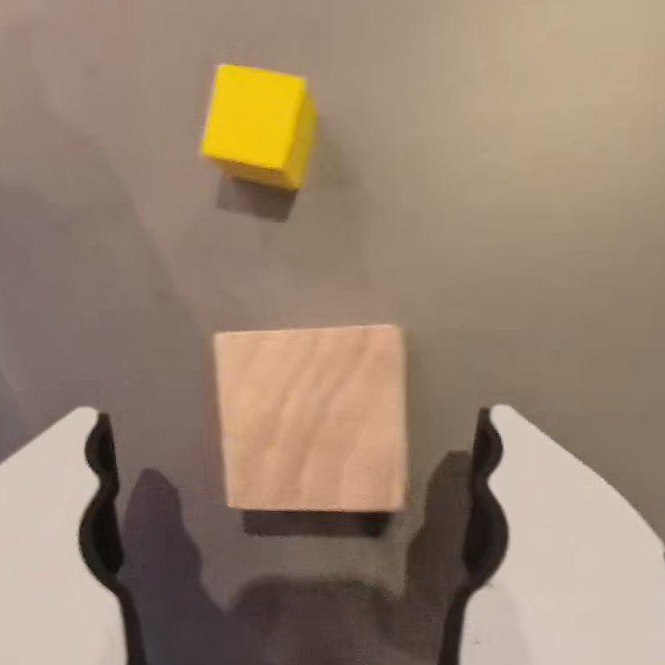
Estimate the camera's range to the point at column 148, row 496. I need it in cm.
about 18.4 centimeters

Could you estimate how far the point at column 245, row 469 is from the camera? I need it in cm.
about 14.2 centimeters

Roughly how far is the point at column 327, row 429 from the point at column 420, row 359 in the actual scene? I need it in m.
about 0.045 meters

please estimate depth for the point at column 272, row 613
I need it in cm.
about 17.7 centimeters

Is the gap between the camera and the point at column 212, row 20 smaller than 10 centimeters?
nope

